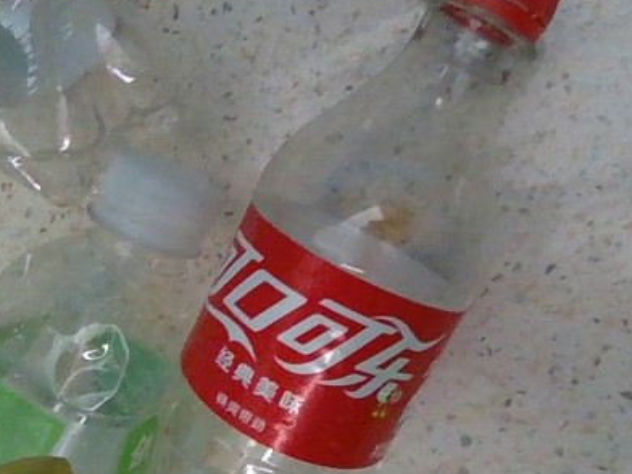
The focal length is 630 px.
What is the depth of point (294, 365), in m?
0.139
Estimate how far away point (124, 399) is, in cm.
16.7
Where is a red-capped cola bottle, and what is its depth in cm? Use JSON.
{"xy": [349, 279], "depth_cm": 13.5}
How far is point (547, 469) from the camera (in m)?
0.191
